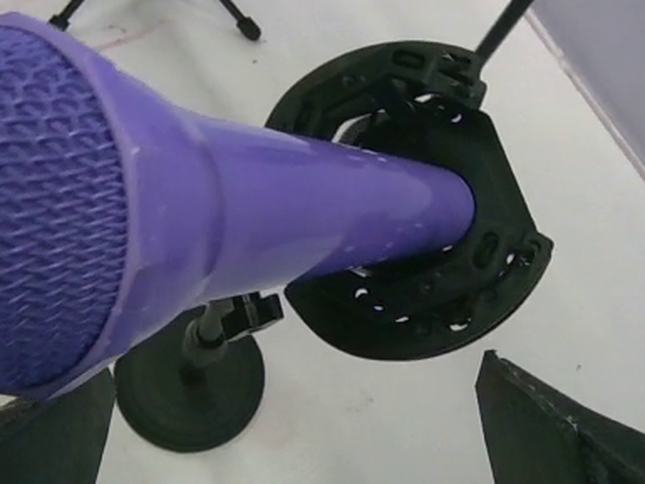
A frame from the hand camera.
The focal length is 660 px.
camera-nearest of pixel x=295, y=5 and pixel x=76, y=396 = pixel x=76, y=396
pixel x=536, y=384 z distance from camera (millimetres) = 122
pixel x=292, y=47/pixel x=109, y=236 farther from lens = pixel x=292, y=47
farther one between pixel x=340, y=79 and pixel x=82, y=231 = pixel x=340, y=79
